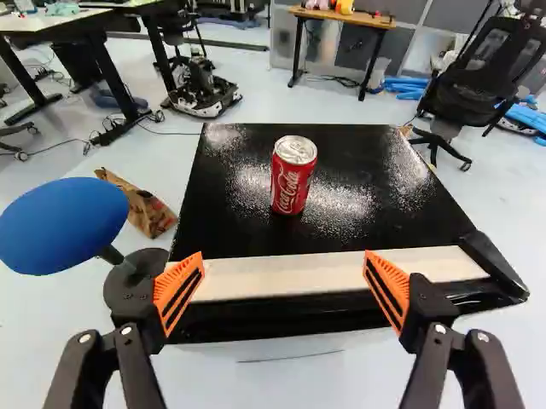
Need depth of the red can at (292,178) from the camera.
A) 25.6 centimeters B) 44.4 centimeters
A
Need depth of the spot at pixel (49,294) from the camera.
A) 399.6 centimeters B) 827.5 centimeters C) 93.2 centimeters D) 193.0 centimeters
C
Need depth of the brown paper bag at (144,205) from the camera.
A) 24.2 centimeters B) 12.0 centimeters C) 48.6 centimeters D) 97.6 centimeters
D
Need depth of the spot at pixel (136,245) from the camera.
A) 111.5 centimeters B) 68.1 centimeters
A
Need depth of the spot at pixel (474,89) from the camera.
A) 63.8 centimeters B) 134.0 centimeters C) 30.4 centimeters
B
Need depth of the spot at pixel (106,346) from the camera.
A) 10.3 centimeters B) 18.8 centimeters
A
